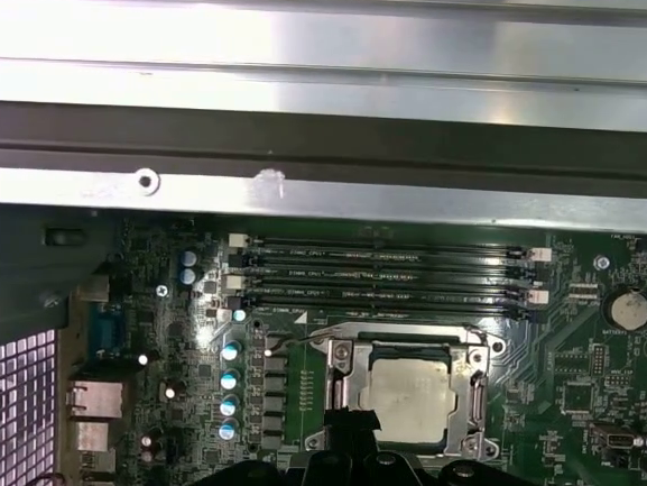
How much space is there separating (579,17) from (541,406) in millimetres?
223

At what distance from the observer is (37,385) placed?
0.610 feet

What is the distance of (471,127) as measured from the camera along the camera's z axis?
0.272 feet

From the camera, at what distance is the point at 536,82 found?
10.26 inches

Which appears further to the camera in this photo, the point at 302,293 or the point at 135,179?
the point at 302,293

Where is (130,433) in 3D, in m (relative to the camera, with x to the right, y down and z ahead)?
(-0.104, 0.103, 0.234)

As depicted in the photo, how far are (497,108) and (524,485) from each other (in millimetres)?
217

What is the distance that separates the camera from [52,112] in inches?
3.29

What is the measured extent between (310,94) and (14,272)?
18.0 cm

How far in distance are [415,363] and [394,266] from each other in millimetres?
51

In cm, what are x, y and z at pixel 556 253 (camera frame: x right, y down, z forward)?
(12.5, 0.5, 23.6)

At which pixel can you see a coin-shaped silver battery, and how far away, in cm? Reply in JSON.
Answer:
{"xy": [626, 310], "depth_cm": 22.9}

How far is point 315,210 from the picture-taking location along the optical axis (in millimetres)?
84

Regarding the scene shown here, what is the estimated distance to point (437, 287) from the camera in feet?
0.766

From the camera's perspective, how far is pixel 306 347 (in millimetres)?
236

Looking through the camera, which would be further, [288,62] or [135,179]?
[288,62]

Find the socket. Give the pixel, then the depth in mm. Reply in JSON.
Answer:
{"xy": [408, 393], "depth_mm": 227}

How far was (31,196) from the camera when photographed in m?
0.084
